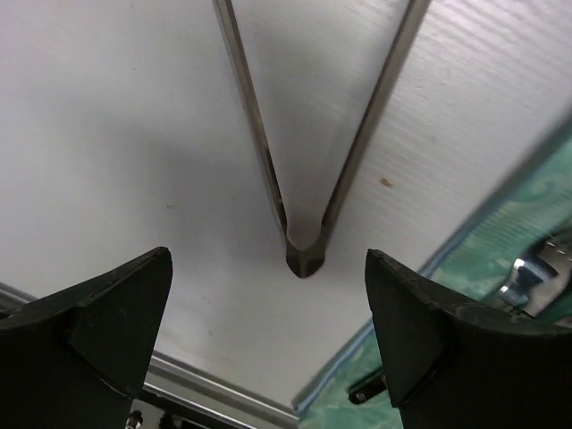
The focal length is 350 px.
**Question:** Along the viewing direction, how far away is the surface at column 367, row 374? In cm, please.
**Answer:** approximately 24.7 centimetres

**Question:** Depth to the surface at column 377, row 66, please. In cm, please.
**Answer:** approximately 15.0 centimetres

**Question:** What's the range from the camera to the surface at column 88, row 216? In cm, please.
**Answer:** approximately 21.6 centimetres

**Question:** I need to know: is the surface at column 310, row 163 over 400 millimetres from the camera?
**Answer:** no

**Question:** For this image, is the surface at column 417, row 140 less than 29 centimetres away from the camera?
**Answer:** yes

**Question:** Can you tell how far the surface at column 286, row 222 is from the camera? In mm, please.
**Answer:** approximately 197 millimetres

